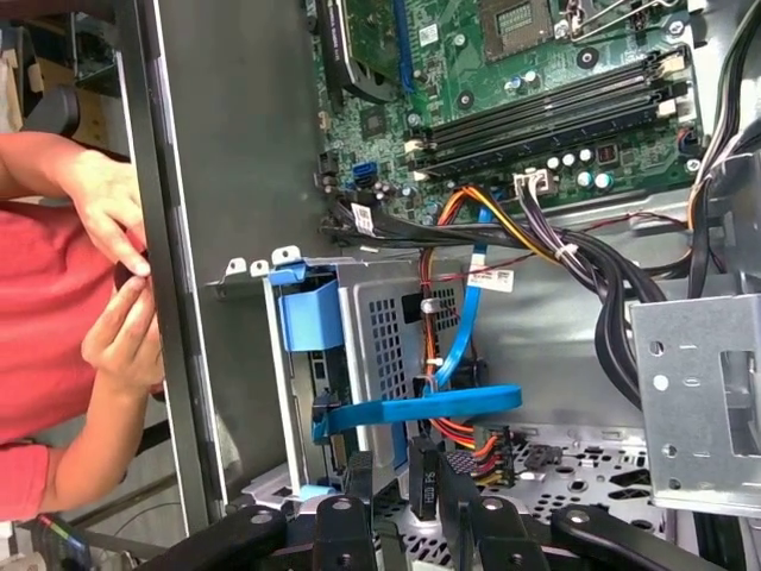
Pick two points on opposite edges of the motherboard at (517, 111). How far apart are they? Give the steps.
Real size ≈ 25.0 cm
Endpoints: (320, 111), (697, 111)
Size in the image = 697 - 320 = 377 px
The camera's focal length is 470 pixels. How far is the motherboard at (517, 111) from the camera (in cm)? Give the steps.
Distance = focal length * real size / size in the image = 470 * 25.0 / 377 = 31.2 cm
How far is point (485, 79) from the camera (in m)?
0.302
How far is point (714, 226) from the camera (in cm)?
20.0
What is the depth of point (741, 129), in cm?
23.6
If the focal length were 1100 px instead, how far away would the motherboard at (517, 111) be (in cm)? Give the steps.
Distance = focal length * real size / size in the image = 1100 * 25.0 / 377 = 72.9 cm
